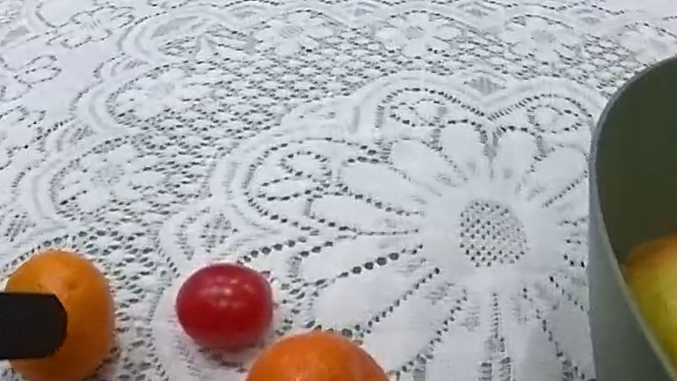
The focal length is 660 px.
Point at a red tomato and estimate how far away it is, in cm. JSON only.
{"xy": [224, 301], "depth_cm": 21.6}
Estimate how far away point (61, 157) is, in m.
0.325
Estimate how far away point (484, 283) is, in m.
0.235
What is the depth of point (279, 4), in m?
0.425
